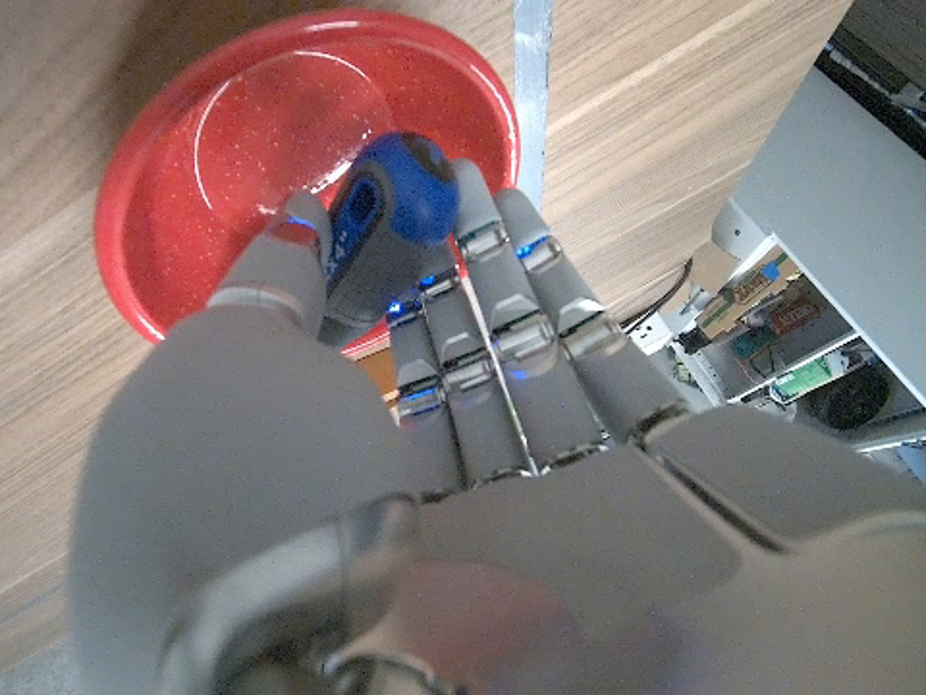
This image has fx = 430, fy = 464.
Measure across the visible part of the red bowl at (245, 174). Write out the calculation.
Actual size ≈ 12.6 cm
Edges: (94, 235), (484, 62)
Size in pixels = √((484 - 94)² + (235 - 62)²) = 427 px
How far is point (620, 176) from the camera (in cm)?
31.5
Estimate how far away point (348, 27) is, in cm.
10.8
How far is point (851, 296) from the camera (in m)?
1.187
